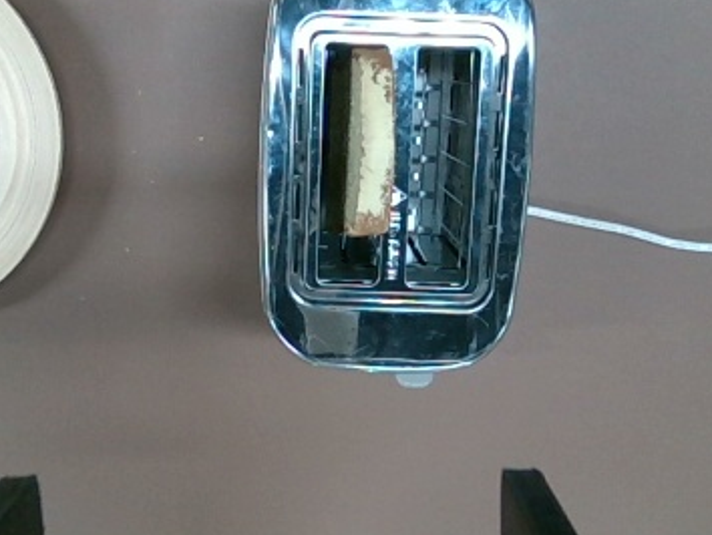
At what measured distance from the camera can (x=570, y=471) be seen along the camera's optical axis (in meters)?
0.69

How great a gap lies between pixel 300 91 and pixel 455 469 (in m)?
0.39

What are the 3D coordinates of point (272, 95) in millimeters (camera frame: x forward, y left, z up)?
(433, 47, 97)

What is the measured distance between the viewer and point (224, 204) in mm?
625

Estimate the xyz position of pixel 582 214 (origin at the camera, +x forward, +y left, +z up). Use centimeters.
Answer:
(63.9, -18.3, 4.4)

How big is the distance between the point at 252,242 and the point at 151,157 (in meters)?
0.11

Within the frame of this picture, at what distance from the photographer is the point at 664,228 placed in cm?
64.5

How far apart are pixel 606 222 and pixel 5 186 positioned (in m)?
0.48

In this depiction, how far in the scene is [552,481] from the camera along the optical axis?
0.69 meters

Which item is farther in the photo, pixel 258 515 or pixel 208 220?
pixel 258 515

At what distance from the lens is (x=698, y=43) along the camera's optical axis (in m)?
0.61

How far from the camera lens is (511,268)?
0.47 meters

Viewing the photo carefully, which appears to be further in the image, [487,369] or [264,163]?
[487,369]

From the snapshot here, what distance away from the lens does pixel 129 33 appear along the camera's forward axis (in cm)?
59.0

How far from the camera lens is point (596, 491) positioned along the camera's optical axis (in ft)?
2.29

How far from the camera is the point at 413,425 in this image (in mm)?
677

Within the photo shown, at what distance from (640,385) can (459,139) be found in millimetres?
318

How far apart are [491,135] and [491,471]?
350 mm

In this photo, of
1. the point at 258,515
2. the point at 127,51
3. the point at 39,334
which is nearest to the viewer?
the point at 127,51

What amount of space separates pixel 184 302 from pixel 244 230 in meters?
0.08

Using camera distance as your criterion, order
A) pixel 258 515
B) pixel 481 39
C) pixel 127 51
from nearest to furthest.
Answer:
pixel 481 39 → pixel 127 51 → pixel 258 515

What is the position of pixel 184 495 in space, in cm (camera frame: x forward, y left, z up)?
(68.4, 14.9, -19.6)

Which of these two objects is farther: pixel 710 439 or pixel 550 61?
pixel 710 439
